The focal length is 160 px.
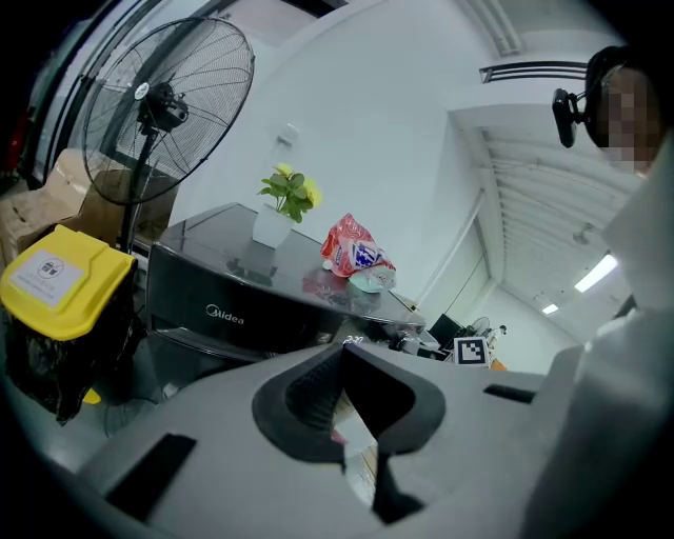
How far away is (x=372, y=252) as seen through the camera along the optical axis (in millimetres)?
381

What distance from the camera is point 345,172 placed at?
875mm

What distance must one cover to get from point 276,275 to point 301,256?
158mm

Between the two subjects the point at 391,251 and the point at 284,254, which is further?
the point at 391,251

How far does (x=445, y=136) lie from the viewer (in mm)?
993

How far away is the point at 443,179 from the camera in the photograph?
1.19 meters

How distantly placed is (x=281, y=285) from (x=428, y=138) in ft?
4.91

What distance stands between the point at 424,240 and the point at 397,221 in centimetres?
44.7

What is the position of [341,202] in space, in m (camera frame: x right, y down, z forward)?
(0.014, -0.399, 0.952)

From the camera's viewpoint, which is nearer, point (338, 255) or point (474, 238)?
point (338, 255)

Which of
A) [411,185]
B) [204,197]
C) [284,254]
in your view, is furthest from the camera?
[411,185]

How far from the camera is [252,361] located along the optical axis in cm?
19.5

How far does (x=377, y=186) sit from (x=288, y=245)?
0.87 m

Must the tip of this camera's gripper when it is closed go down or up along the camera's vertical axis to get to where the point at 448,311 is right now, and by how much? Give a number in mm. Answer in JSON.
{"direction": "down", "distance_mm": 845}

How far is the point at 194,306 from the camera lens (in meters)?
0.14

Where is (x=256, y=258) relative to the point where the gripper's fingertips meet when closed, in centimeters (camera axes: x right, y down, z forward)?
(-13.2, -6.5, 11.2)

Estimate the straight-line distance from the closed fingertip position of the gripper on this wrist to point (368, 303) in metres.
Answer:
0.22

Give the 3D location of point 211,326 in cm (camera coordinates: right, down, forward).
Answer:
(-15.7, 7.4, 15.6)

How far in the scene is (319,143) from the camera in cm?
74.5

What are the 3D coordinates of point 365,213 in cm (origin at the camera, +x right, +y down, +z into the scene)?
(18.1, -36.5, 104.8)

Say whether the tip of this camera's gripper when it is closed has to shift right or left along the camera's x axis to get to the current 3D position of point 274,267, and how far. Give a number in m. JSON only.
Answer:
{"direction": "left", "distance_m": 0.106}

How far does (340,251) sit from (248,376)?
0.34 m

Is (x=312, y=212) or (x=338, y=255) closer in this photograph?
(x=338, y=255)

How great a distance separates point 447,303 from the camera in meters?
2.58

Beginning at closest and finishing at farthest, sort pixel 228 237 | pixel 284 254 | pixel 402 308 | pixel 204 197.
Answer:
pixel 228 237
pixel 284 254
pixel 402 308
pixel 204 197

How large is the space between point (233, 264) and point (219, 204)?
0.78m

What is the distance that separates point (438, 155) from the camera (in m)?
1.05
